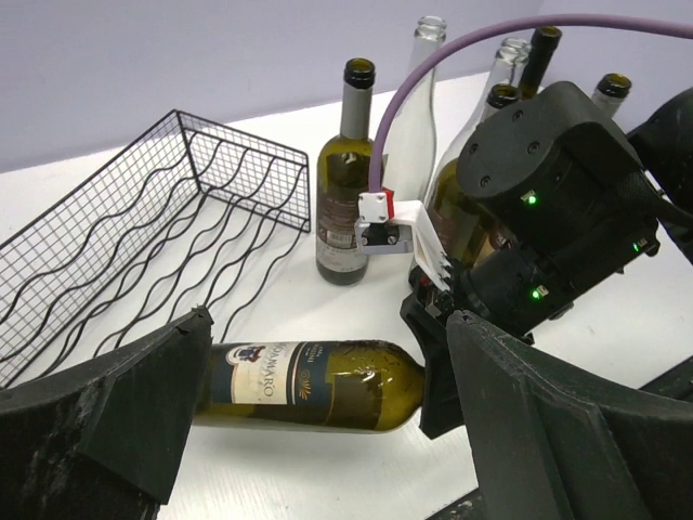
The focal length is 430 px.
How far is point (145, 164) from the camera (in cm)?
64.7
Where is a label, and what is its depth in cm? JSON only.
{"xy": [338, 254], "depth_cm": 52.9}
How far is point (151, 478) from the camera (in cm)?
10.5
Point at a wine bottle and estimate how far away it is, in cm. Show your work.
Location: (612, 89)
Opposite edges: (598, 82), (624, 100)
Size in pixels = sqrt((624 - 598)^2 + (100 - 82)^2) = 32 px
Real size ≈ 2.9 cm
Depth = focal length * real size / size in pixels = 430 * 2.9 / 32 = 39.0 cm
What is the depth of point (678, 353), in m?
0.553
